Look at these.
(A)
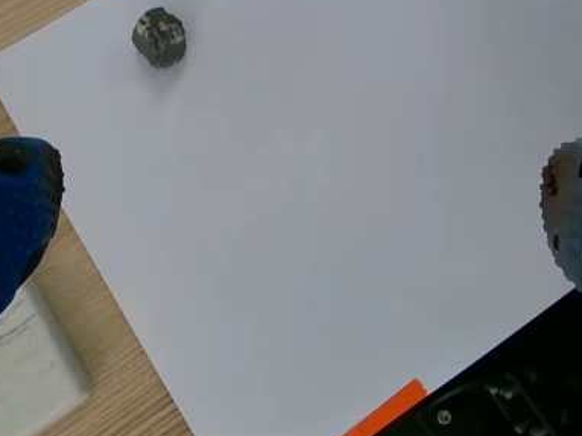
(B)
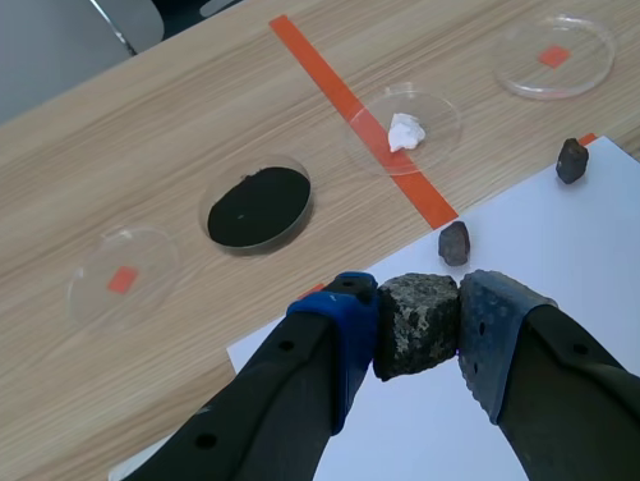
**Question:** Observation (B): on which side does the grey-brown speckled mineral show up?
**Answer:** right

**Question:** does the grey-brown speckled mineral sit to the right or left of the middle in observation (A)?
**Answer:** left

